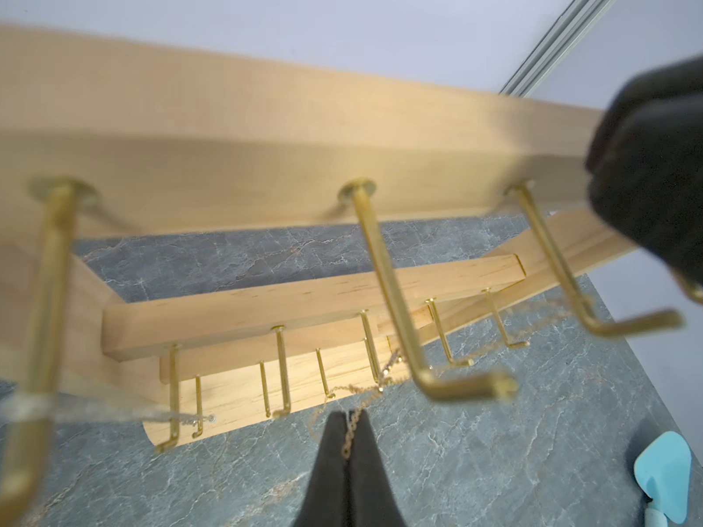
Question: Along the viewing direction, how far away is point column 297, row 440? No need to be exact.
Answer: roughly 26 centimetres

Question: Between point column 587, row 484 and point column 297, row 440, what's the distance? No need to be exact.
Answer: roughly 33 centimetres

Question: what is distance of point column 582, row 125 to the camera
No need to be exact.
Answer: roughly 7 centimetres

